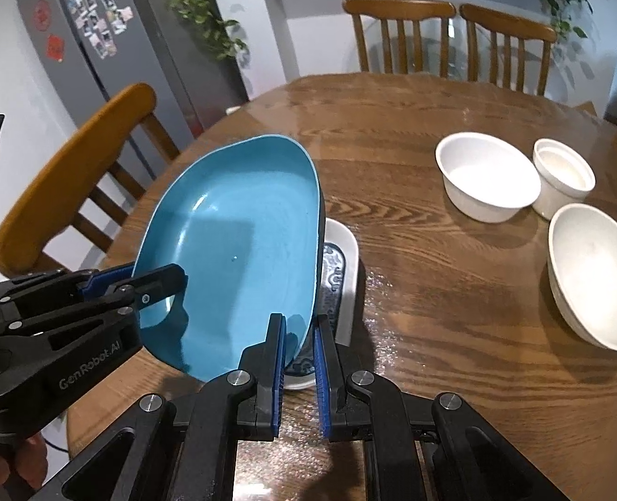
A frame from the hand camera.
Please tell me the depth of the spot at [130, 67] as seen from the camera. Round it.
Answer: 80 cm from the camera.
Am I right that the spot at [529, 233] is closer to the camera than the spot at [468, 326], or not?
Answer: no
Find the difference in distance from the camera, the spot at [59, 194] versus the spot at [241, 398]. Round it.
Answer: I'd say 24 cm.
